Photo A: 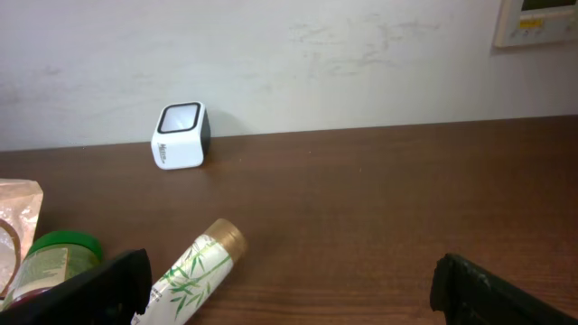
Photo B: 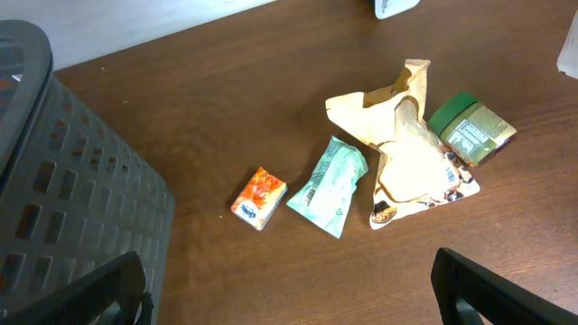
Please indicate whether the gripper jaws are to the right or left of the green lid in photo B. left
